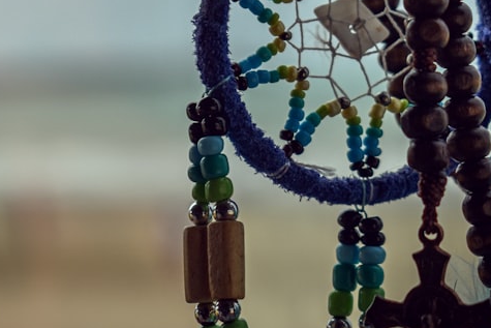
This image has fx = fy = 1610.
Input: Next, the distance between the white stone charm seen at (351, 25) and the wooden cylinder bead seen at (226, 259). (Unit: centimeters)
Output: 5.2 cm
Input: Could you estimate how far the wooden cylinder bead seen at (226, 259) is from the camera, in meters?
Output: 0.274 m
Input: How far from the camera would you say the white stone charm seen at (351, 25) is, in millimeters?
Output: 297 mm
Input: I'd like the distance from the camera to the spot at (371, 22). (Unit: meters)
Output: 0.295 m
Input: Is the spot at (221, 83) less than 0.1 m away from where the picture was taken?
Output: no
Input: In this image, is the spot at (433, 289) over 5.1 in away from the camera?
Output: yes
